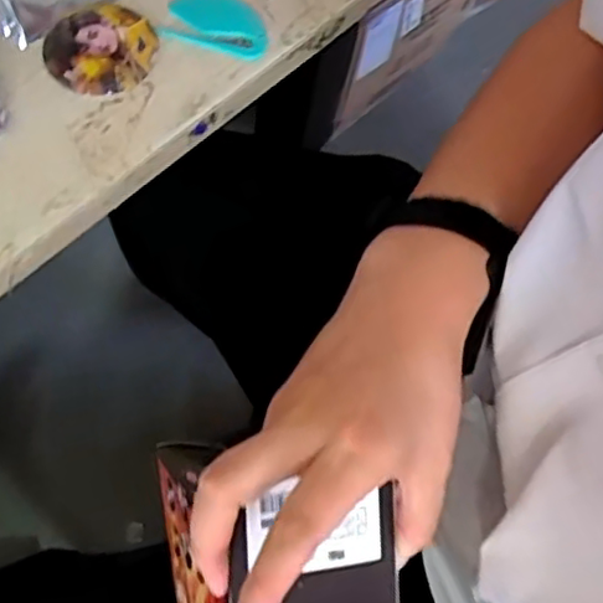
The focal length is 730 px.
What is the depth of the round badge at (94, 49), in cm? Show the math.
Edge pixels: (42, 47), (159, 47)
Real span ≈ 7.5 cm
Span in the image = 159 − 42 = 117 px
Distance = focal length × real span ÷ span in the image = 730 × 7.5 ÷ 117 = 46.8 cm
